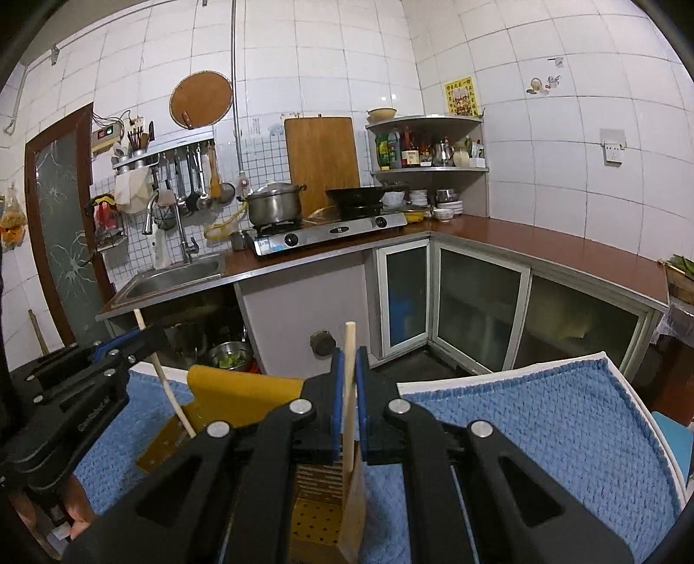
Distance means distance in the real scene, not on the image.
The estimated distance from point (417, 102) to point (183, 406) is 2.148 metres.
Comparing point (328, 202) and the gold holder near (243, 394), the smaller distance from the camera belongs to the gold holder near (243, 394).
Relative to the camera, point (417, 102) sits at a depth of 1.603 metres.
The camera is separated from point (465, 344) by 1.232 metres.
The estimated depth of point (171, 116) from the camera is 0.994 metres.
